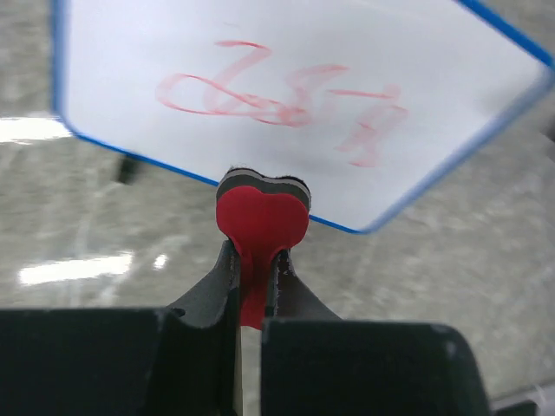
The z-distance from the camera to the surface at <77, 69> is 22.3 cm.
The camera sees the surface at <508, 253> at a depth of 45.6 cm.
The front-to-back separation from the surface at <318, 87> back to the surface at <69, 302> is 7.9 cm.
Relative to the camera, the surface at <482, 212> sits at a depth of 42.8 cm.
